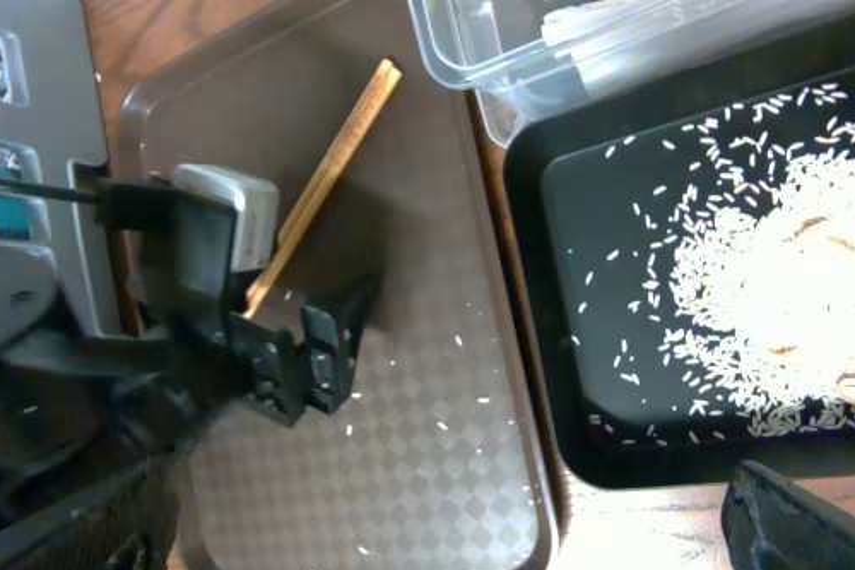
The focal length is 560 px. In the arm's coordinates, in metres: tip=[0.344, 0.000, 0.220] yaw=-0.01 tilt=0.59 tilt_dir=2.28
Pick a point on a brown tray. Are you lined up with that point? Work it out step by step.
Brown tray: at (412, 497)
Spot straight below the gripper: (614, 372)
Gap right in the image ≈ -0.123 m
Gap up in the image ≈ -0.085 m
Image right, in the arm's axes = (cos(yaw), sin(yaw)) = (cos(-0.01), sin(-0.01)) = (1.000, -0.010)
Image up, in the arm's axes = (-sin(yaw), cos(yaw)) = (0.010, 1.000)
Move = gap right * image right + gap up * image up = -0.123 * (1.000, -0.010) + (-0.085) * (0.010, 1.000) = (-0.124, -0.084) m
Target = tip + move = (0.344, 0.000) + (-0.124, -0.084) = (0.220, -0.084) m
Distance to move = sqrt((-0.124)^2 + (-0.084)^2) = 0.150 m
Lined up (within 0.02 m)? 0.150 >= 0.02, so no
